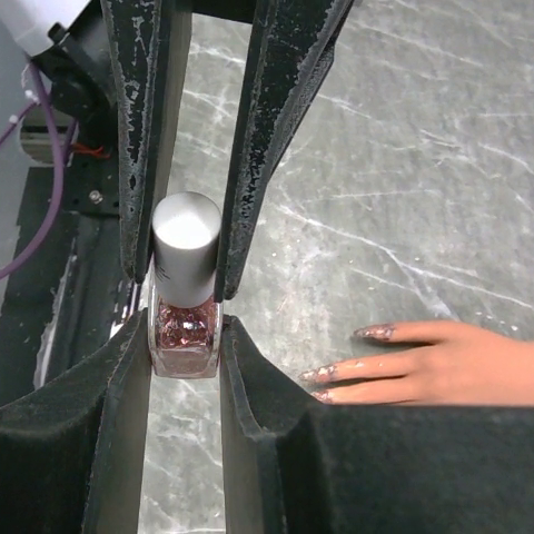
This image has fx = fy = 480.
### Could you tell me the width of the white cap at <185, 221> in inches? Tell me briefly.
Around 0.5 inches across.

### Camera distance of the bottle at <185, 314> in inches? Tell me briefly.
Estimated at 5.0 inches.

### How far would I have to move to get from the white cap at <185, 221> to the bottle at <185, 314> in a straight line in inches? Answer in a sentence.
They're about 1.2 inches apart.

